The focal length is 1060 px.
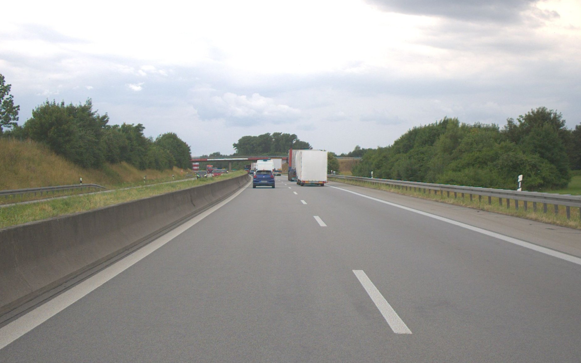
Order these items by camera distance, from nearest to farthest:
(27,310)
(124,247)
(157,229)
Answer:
(27,310) < (124,247) < (157,229)

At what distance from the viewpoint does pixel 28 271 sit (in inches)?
487

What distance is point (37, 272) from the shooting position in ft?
41.7

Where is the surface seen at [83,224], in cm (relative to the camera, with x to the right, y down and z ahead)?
(-308, 64, 1584)

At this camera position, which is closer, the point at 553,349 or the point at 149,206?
the point at 553,349

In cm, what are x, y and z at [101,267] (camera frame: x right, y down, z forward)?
(-286, 128, 1606)

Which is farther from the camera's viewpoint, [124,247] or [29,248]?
[124,247]

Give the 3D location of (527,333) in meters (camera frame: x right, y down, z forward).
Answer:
(2.18, 1.39, 9.80)

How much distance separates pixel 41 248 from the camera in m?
13.2

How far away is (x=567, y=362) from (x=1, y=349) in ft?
15.2

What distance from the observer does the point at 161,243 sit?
21007 millimetres

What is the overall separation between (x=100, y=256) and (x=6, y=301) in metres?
5.40

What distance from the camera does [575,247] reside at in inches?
794

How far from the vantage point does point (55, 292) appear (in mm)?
12956

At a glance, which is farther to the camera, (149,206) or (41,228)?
(149,206)

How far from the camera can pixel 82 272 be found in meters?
14.6

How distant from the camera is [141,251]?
19208mm

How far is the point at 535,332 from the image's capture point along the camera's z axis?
9.94m

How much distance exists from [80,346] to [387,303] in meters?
4.12

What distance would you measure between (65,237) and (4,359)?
19.9 feet

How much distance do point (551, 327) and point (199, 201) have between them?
26422 millimetres

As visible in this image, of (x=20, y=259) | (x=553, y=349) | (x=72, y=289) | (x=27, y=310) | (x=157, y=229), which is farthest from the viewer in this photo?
(x=157, y=229)

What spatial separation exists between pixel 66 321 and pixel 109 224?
7511mm
